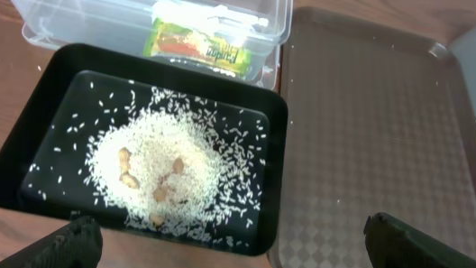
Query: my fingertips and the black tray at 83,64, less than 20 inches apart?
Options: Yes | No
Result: Yes
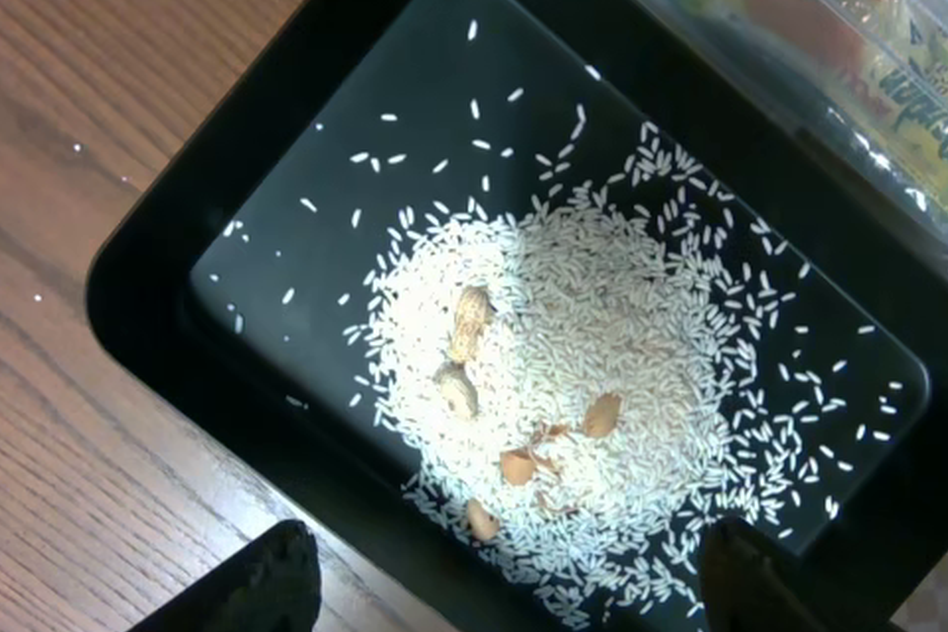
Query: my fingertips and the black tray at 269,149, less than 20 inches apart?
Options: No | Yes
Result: Yes
